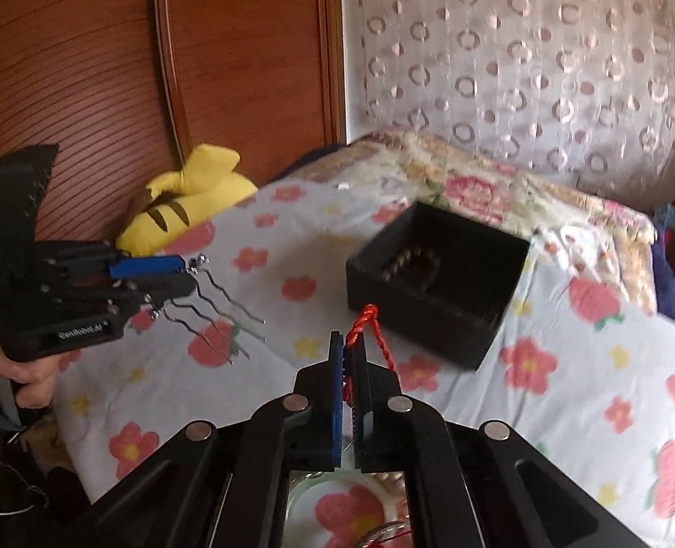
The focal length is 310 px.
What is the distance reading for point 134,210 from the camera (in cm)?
56.3

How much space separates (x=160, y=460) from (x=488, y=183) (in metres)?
1.24

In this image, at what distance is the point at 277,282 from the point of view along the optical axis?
12.47 inches

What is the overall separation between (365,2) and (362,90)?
70.5cm

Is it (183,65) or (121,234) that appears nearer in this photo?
(121,234)

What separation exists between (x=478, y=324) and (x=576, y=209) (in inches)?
43.73

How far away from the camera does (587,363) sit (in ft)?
0.68

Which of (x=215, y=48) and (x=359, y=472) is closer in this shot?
(x=359, y=472)

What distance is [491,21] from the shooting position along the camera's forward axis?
3.931ft

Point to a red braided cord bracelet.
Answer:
(368, 324)

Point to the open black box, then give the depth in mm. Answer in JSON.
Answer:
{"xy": [438, 279], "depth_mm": 295}

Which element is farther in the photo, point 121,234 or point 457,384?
point 121,234

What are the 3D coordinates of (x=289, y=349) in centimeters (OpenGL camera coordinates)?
(-4.0, -6.4, -25.3)

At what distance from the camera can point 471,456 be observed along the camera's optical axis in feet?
0.20

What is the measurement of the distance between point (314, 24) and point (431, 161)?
2.465 feet

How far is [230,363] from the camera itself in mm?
244

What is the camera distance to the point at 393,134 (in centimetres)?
128.4

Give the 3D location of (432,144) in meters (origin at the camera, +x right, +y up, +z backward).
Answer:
(0.426, 0.583, -1.264)

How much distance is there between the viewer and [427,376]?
0.23 metres
